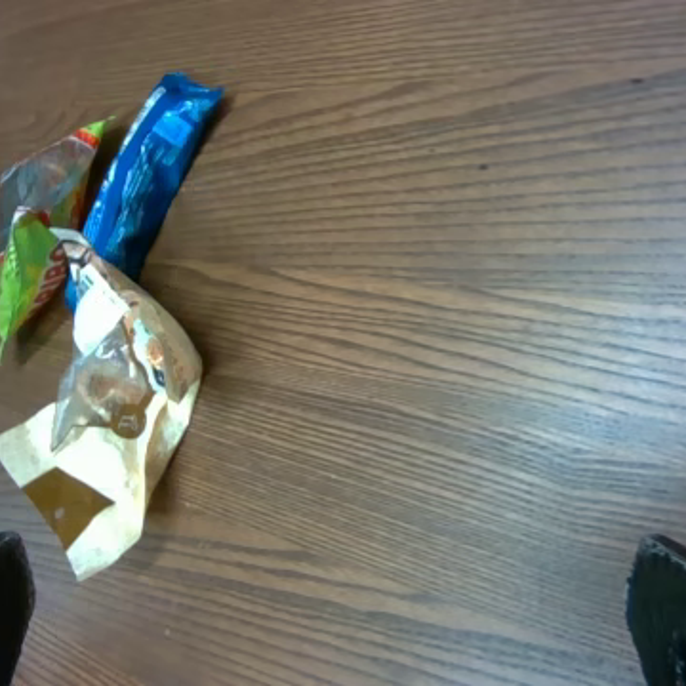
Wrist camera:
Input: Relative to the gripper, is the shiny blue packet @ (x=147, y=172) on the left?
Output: Yep
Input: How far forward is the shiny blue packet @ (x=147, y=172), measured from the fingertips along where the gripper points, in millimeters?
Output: 368 mm
